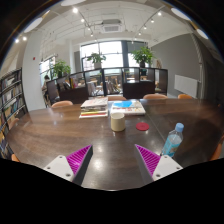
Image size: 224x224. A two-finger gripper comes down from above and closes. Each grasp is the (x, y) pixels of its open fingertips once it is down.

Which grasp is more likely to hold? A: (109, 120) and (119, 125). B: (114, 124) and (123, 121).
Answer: A

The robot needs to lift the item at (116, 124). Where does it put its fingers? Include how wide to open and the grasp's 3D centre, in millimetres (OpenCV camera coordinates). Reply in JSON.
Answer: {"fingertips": [[110, 123], [125, 121]], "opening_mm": 87, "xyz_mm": [34, 61, 502]}

